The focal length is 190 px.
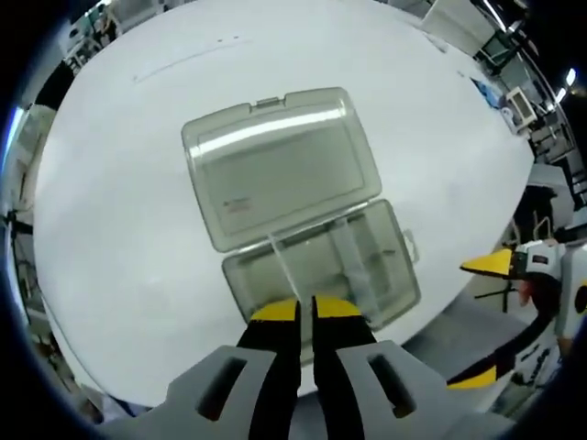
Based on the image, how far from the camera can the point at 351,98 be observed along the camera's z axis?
0.259 meters

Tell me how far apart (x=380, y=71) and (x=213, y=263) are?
43.5 centimetres

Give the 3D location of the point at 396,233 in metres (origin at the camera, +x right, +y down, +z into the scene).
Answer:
(0.094, 0.019, 0.175)

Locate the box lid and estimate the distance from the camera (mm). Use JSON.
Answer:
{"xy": [280, 165], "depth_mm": 169}

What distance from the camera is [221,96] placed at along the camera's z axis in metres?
0.228

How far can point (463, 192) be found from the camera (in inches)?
10.28

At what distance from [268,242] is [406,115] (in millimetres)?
308

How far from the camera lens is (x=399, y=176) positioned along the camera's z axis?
9.49 inches

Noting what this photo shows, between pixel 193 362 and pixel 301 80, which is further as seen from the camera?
pixel 301 80

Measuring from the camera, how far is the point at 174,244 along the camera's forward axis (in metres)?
0.184

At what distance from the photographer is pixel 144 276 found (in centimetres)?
16.9

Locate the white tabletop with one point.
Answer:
(119, 211)

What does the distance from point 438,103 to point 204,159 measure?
0.474 meters

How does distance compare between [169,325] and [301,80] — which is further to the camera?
[301,80]

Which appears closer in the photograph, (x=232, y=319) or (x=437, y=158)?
(x=232, y=319)

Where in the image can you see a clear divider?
(283,268)

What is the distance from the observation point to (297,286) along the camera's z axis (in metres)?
0.195

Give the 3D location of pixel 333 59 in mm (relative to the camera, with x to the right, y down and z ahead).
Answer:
(60, -292, 278)

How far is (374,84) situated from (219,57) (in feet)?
0.945

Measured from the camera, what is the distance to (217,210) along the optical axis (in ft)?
0.511

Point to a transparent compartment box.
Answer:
(404, 275)
